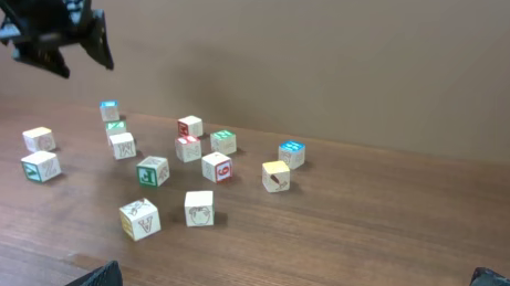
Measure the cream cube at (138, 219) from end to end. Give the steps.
Actual span ~ 3.9 cm
Edges: (123, 226), (157, 212)
Span in the image = sqrt((157 - 123)**2 + (226 - 212)**2) = 37 px
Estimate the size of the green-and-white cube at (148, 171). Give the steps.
Actual span ~ 4.1 cm
Edges: (136, 171), (168, 171)
Span in the image = 168 - 136 = 32 px
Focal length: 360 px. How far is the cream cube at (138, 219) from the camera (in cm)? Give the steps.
Distance from the camera = focal length * actual span / span in the image = 360 * 3.9 / 37 = 37.9 cm
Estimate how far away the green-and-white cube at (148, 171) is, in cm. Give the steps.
Distance from the camera = focal length * actual span / span in the image = 360 * 4.1 / 32 = 46.1 cm
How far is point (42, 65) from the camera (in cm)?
46.1
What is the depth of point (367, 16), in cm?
54.5
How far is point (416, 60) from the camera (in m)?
0.553
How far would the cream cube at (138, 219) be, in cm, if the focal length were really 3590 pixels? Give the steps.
Distance from the camera = focal length * actual span / span in the image = 3590 * 3.9 / 37 = 378.4 cm
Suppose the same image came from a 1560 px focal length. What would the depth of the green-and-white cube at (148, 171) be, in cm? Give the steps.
Distance from the camera = focal length * actual span / span in the image = 1560 * 4.1 / 32 = 199.9 cm
